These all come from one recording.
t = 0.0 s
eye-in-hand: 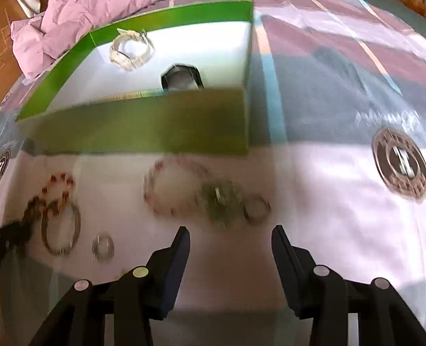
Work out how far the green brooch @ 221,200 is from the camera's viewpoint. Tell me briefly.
Around 16.0 centimeters.
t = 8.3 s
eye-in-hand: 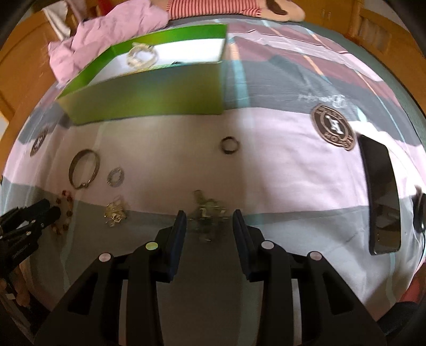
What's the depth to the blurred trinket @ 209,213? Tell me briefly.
Estimated at 14.1 centimeters.
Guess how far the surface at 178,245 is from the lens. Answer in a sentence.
It's about 8.7 centimeters away.
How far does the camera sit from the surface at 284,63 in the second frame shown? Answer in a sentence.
I'd estimate 22.8 centimeters.
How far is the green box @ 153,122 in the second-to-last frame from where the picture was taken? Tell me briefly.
Estimated at 15.2 centimeters.
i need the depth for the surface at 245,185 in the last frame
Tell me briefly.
15.0 centimeters.
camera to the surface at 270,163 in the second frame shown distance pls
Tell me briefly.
Around 15.8 centimeters.
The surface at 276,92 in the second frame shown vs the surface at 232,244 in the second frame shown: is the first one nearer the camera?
No
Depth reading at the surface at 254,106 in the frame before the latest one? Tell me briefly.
20.4 centimeters from the camera.
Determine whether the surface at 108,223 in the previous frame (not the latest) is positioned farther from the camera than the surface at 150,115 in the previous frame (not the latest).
Yes
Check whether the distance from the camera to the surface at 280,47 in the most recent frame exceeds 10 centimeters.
Yes
